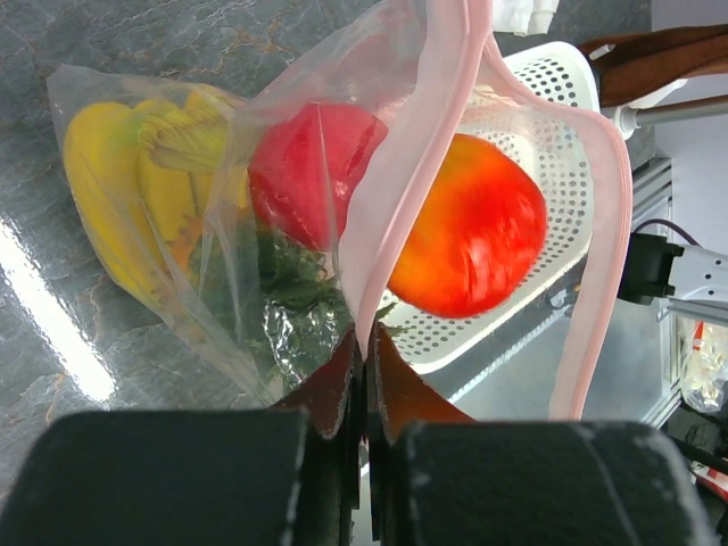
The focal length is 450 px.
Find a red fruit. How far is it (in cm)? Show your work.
Location: (309, 162)
Edges: (281, 230), (337, 105)
Apparent span = sqrt((337 - 281)**2 + (230 - 105)**2) = 137 px
Physical span ~ 6.2 cm
Distance = focal length * physical span / apparent span = 450 * 6.2 / 137 = 20.4 cm
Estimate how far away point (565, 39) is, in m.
0.567
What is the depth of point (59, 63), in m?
0.292
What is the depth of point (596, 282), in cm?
18.4
